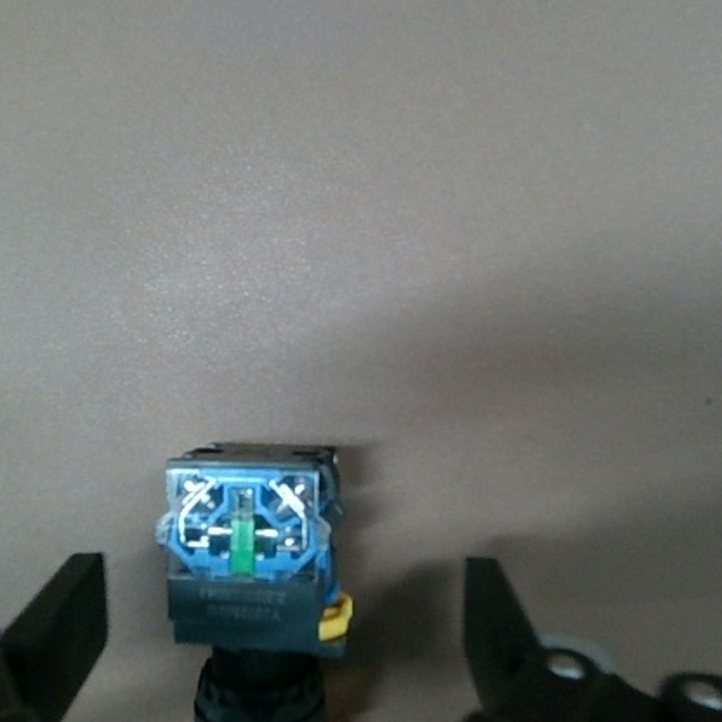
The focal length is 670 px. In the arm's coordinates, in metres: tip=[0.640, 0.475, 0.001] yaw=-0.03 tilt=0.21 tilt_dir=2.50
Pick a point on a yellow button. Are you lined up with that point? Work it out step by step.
Yellow button: at (335, 618)
Where the gripper would land: (291, 576)
Error right in the picture ≈ 0.014 m
Error up in the picture ≈ -0.002 m
Picture right, in the arm's axes = (cos(yaw), sin(yaw)) = (cos(-0.03), sin(-0.03)) = (1.000, -0.030)
Picture up, in the arm's axes = (-sin(yaw), cos(yaw)) = (0.030, 1.000)
Move = error right × picture right + error up × picture up = 0.014 × (1.000, -0.030) + (-0.002) × (0.030, 1.000) = (0.014, -0.002) m
Goal = tip + move = (0.640, 0.475) + (0.014, -0.002) = (0.654, 0.473) m
Length of the move = √(0.014² + (-0.002)²) = 0.014 m
Lined up (within 0.02 m)? 0.014 < 0.02, so yes
